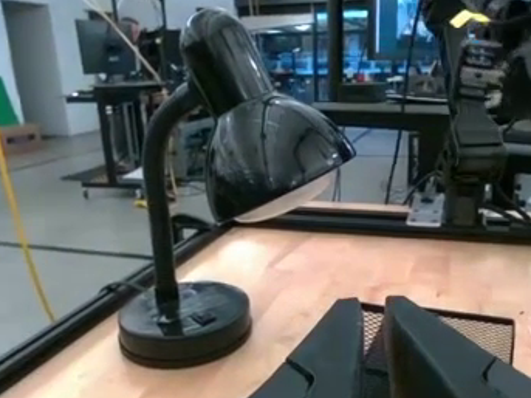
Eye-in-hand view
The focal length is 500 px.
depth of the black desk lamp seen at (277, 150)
35.8 cm
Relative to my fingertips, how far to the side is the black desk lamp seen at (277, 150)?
4.2 cm left
